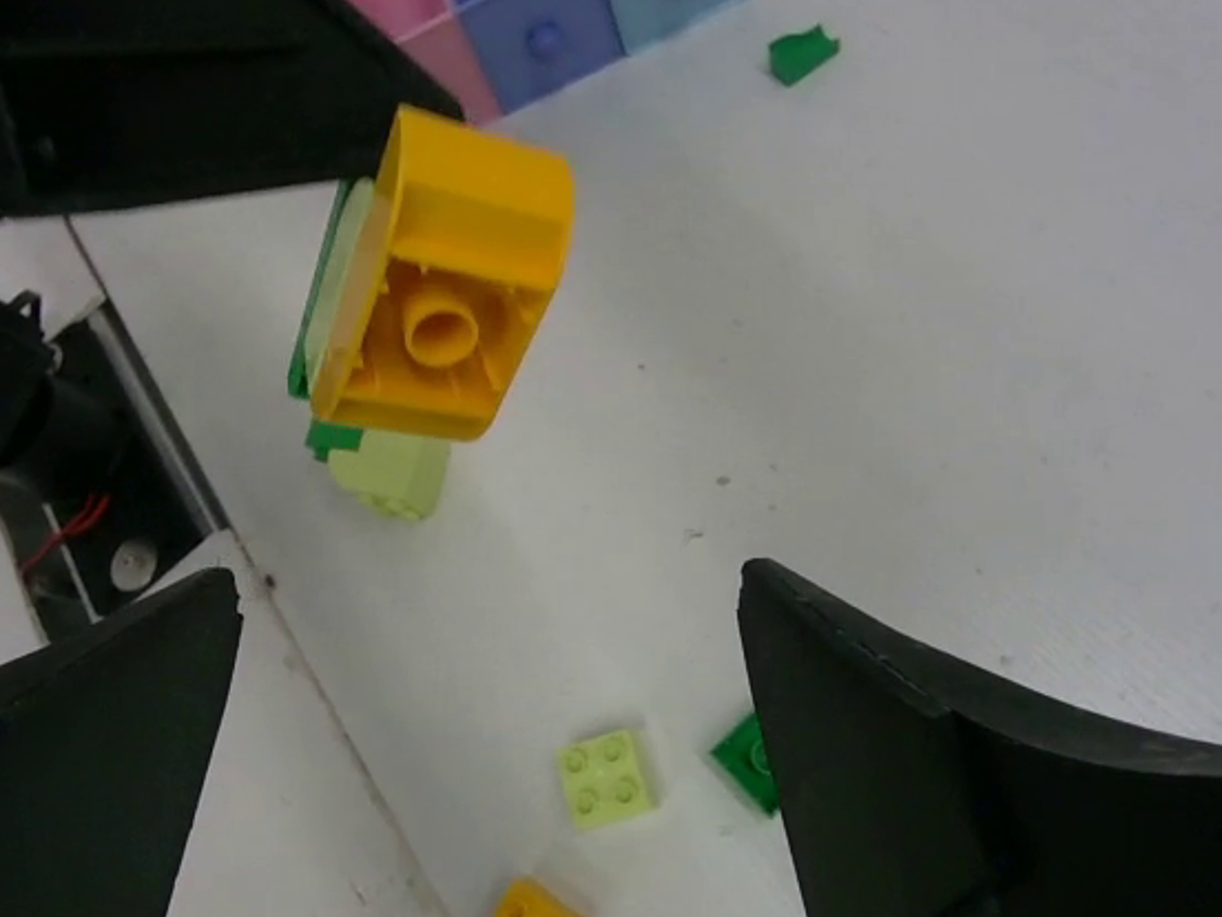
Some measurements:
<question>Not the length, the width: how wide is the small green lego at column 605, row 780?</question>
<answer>About 32 mm</answer>
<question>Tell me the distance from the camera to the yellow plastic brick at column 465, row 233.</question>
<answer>About 148 mm</answer>
